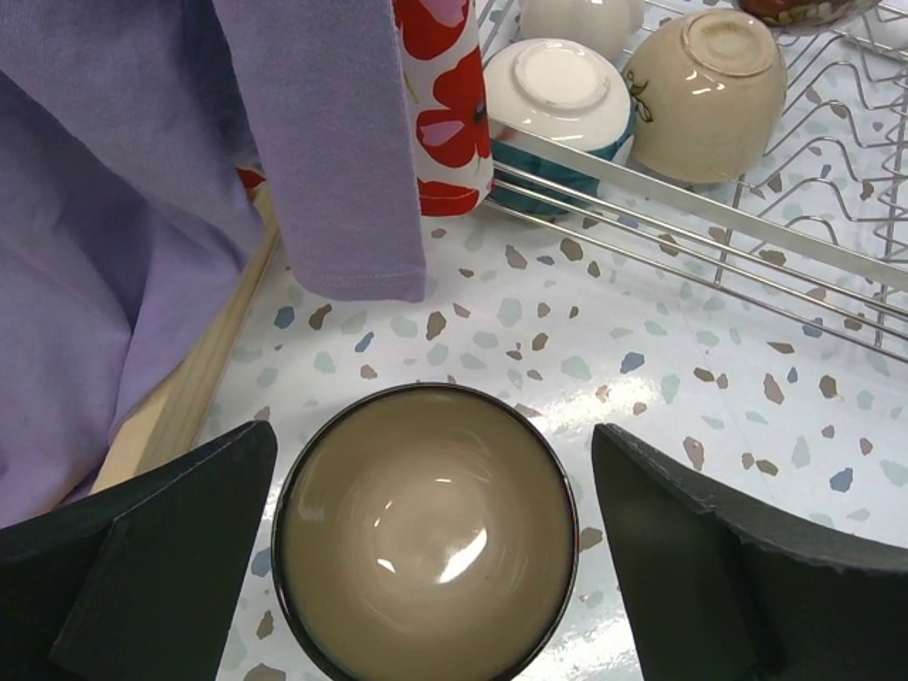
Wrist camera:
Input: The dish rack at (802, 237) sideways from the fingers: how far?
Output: I'd say 17.5 cm to the right.
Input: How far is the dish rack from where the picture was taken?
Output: It's roughly 26.7 cm from the lens.
